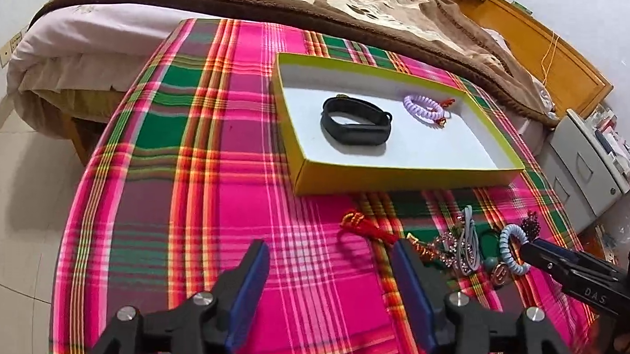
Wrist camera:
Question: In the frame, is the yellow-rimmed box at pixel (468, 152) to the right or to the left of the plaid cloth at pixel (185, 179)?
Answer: right

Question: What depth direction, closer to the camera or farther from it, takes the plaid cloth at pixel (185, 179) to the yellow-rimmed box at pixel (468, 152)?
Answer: farther

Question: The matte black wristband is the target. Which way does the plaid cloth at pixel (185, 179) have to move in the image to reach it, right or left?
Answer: right

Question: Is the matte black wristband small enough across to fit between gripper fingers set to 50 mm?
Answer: no

